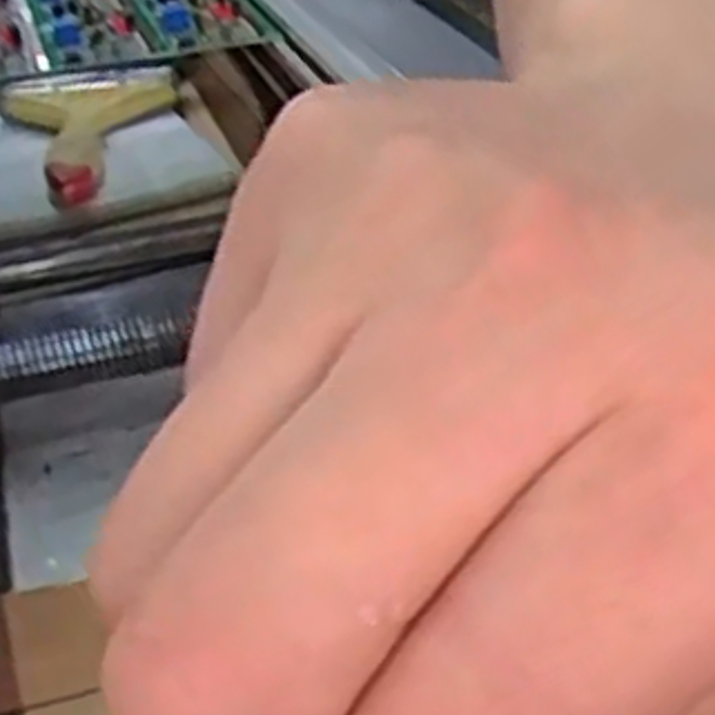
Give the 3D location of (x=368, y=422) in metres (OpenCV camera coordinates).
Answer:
(0.001, 0.005, 0.110)

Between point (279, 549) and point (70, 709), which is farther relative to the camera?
point (70, 709)

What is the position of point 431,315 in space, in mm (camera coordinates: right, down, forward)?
(6, -4, 115)

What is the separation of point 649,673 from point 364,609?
2.3 centimetres

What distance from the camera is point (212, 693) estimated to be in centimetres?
10.5

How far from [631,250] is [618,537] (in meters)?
0.025

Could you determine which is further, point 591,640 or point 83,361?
point 83,361

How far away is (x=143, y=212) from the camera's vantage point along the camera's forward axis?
2.167 feet

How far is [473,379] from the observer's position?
4.36 inches

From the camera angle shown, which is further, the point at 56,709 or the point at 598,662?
the point at 56,709

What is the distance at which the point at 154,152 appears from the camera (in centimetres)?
71.0

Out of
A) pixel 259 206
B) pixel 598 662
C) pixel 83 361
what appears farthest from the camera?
pixel 83 361

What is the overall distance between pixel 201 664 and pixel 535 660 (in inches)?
1.00

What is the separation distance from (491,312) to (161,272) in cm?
48.1

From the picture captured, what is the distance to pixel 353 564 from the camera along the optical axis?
107 mm

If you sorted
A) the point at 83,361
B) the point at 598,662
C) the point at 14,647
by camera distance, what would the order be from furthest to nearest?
the point at 83,361
the point at 14,647
the point at 598,662

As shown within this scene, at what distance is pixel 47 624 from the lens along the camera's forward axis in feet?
1.143

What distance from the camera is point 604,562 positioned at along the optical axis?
10.6cm

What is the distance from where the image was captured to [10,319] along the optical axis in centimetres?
57.2

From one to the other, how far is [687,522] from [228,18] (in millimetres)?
457

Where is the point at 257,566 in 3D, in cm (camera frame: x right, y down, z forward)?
(-0.8, 1.6, 10.7)

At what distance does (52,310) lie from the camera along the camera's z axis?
1.892ft
